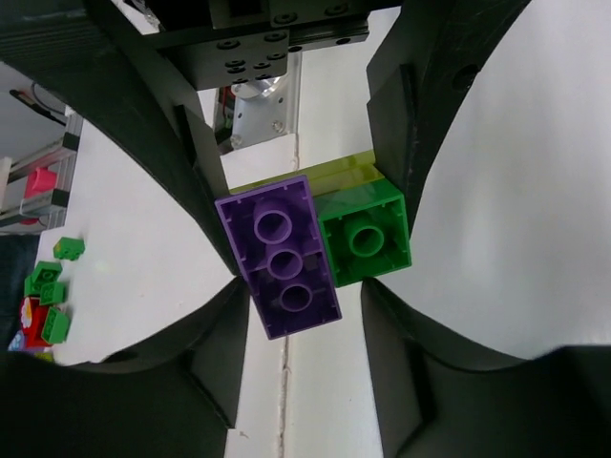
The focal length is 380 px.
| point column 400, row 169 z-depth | 5.3 inches |
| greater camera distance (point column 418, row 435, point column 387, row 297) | point column 387, row 297 |
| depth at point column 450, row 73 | 4.1 inches |
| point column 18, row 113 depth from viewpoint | 50.1 inches |
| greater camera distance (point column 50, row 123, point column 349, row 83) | point column 50, row 123 |
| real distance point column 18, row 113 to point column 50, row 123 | 3.8 inches |
